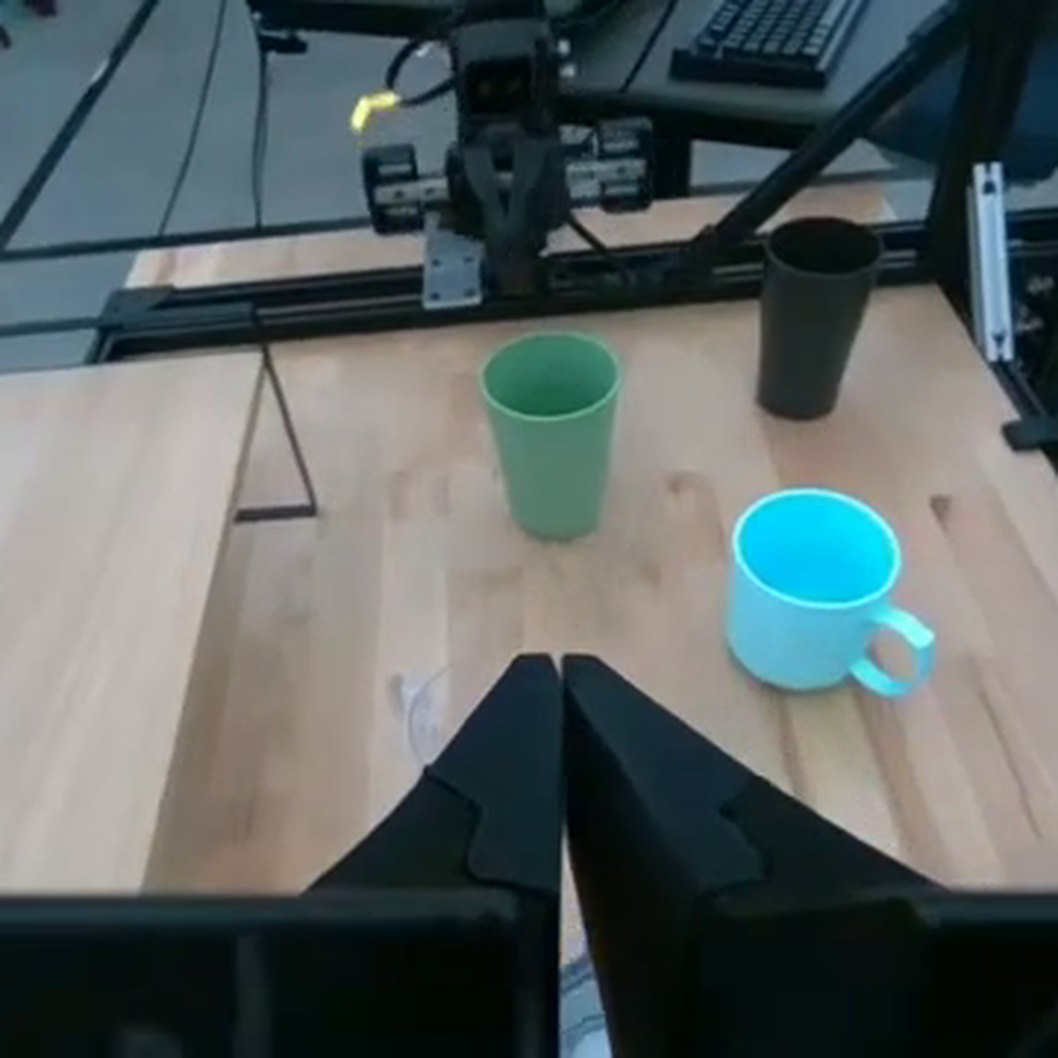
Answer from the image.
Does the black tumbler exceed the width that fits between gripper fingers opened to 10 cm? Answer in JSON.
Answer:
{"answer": false}
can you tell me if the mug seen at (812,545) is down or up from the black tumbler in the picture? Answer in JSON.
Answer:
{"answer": "down"}
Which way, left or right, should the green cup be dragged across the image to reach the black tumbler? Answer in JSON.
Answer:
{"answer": "right"}
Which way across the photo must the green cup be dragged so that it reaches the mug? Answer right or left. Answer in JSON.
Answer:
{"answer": "right"}
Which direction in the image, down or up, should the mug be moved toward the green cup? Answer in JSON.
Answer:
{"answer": "up"}
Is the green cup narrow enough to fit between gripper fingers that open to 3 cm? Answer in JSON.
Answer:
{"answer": false}
